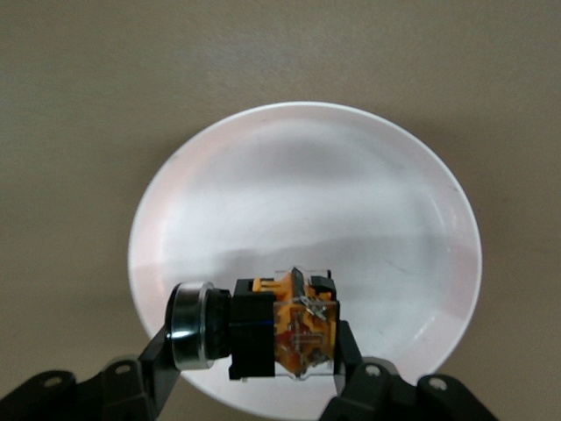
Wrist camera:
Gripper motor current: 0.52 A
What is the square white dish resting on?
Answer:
The white dish is round, not square, and it rests on a plain brownish surface.
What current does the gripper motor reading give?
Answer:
The gripper motor current is 0.52 A.
I'd like to know the distance between the point at (283, 276) and the orange switch at (286, 336). Round it.
Answer:
Around 3 cm, point to point.
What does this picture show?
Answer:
A black gripper holds a black and orange switch-like part with a silver ring over a round white dish on a plain brownish surface.
